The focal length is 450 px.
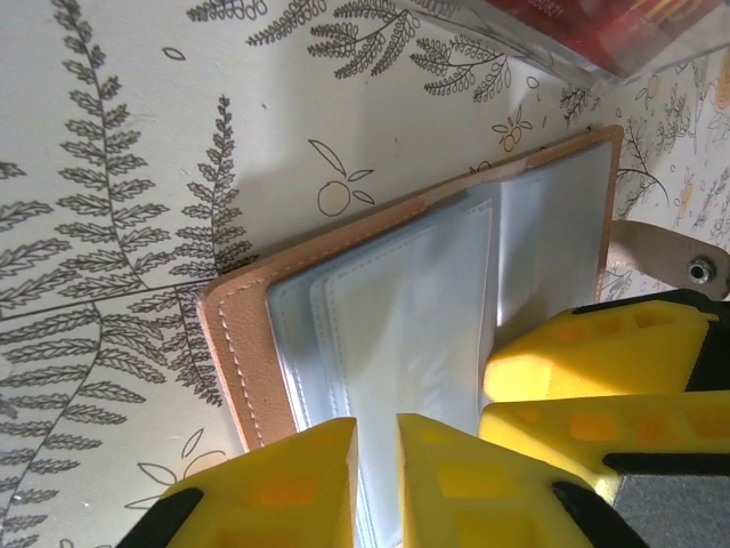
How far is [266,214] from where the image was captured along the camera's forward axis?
3.51 inches

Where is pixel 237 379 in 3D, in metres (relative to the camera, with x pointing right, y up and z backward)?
(-0.027, -0.022, -0.093)

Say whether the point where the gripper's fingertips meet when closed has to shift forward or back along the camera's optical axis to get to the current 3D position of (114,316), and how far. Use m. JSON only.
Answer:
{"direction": "back", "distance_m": 0.017}

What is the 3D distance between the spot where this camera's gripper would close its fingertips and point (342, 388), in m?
0.018

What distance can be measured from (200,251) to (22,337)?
0.030 meters

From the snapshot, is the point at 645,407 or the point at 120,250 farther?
the point at 645,407

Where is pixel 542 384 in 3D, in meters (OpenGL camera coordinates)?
(0.055, -0.034, -0.139)

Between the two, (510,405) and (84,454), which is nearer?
(84,454)

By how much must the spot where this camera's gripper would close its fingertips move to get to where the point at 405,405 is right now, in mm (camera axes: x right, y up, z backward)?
(9, -3, -32)

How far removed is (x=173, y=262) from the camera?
8.0 centimetres

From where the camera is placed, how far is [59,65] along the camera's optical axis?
2.46 inches

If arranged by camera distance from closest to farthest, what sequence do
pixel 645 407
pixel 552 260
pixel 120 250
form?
pixel 120 250, pixel 645 407, pixel 552 260

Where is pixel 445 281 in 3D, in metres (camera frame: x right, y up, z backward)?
(0.021, -0.002, -0.123)

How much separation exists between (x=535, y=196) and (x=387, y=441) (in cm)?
8.7

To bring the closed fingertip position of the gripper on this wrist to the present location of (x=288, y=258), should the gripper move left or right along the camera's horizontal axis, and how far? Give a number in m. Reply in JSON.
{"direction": "left", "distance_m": 0.019}

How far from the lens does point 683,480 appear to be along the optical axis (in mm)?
84

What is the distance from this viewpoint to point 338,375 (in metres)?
0.106

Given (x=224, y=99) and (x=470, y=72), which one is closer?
(x=224, y=99)

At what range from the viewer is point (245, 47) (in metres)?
0.077

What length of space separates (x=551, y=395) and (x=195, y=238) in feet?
0.380

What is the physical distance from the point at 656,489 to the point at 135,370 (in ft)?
0.338

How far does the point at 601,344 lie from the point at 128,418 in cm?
12.3

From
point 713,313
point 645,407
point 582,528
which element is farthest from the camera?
point 713,313

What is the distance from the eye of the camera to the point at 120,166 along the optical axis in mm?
71

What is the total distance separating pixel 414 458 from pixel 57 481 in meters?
0.064

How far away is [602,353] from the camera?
0.426 feet

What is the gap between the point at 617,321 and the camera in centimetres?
13.8
